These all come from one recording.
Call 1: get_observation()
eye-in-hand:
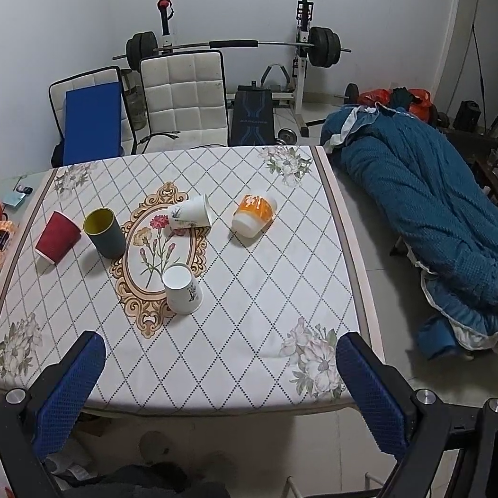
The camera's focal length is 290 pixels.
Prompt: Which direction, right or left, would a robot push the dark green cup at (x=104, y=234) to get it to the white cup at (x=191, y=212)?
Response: right

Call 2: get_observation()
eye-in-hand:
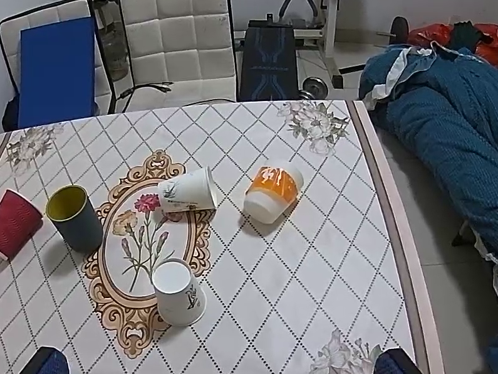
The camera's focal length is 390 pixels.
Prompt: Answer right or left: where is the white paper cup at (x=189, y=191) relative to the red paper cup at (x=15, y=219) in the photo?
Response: right

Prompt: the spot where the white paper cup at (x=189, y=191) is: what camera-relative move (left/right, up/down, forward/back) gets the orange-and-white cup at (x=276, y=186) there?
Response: left 13.9 cm, down 0.6 cm and forward 2.3 cm

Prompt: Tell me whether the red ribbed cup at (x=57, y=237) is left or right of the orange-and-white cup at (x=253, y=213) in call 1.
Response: left

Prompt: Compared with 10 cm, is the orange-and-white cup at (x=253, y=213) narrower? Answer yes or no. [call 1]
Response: yes

